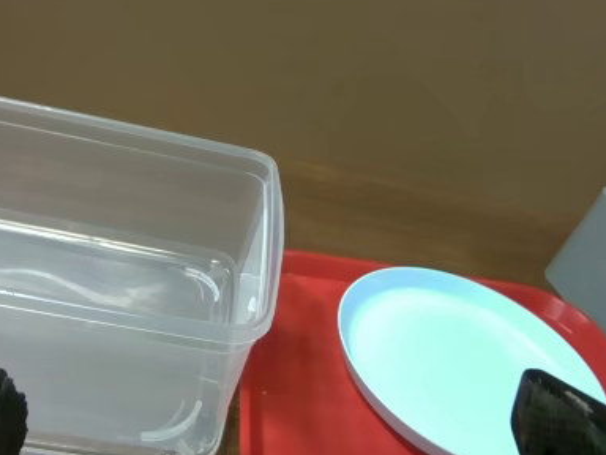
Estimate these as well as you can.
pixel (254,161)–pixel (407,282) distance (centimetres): 16.9
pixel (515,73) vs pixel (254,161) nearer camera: pixel (254,161)
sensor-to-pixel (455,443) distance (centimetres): 31.4
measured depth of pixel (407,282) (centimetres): 42.7
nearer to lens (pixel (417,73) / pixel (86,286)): pixel (86,286)
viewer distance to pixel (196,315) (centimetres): 35.3
